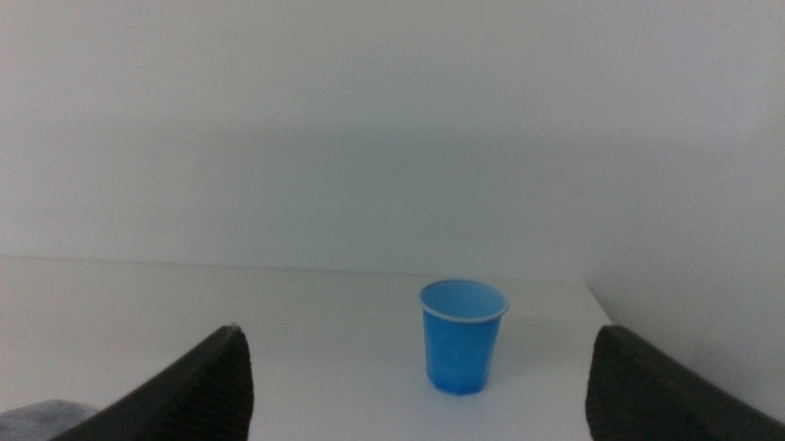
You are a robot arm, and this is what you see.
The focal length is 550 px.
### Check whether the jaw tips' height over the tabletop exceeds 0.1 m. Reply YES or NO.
YES

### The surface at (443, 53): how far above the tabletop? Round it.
0.26 m

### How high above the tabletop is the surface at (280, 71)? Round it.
0.23 m

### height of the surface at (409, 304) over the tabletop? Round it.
0.00 m

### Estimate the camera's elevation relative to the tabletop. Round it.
0.27 m

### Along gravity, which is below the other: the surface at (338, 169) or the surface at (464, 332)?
The surface at (464, 332)

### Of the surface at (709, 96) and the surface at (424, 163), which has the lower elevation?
The surface at (424, 163)

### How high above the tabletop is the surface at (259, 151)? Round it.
0.15 m

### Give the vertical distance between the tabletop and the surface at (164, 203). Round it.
0.08 m

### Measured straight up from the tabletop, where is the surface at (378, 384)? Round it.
0.00 m

